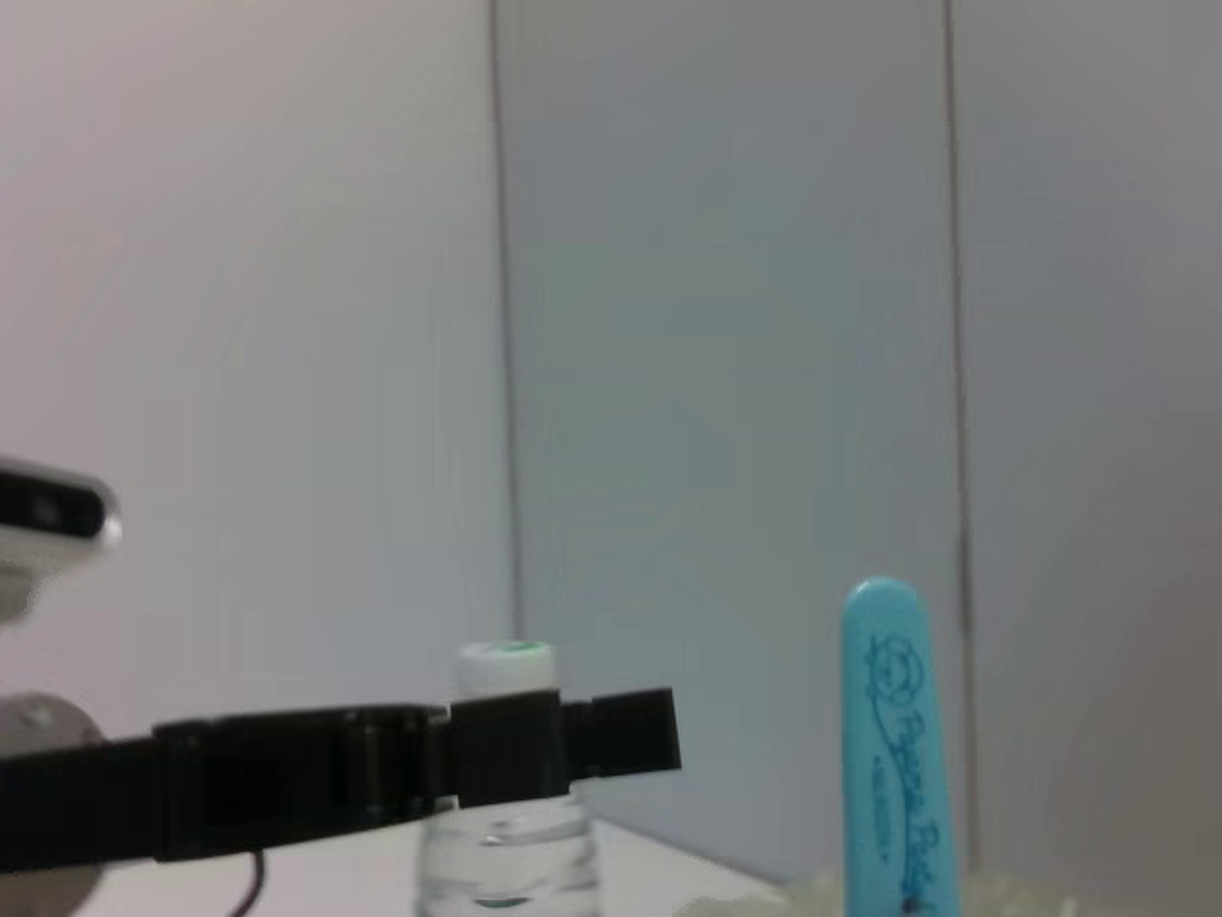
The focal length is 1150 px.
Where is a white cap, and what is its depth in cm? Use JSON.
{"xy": [510, 667], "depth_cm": 36.7}
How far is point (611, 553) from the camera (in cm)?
77.8
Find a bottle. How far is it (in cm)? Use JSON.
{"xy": [520, 858], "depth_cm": 35.6}
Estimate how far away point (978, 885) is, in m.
0.49
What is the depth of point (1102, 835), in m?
0.50
